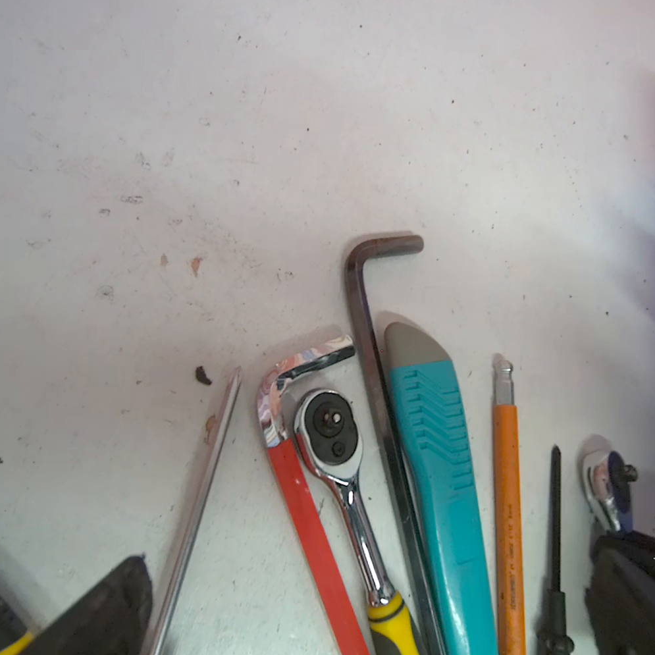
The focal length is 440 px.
Which image direction, right or left, takes a centred tool away from the orange hex key at <505, 525>?
[A] left
[B] right
A
To carry the red hex key at <311, 525> over to the orange hex key at <505, 525>, should the arm head toward the left side of the frame?
[A] yes
[B] no
B
Which way could the dark hex key at <370, 351> slide in the image and risk hitting the ratchet wrench at <607, 479>, left or right?
[A] left
[B] right
B
If this photo were rotated 90 degrees counterclockwise, would the ratchet wrench at <607, 479> be above or below the dark hex key at <370, 351>?
[A] below
[B] above
B
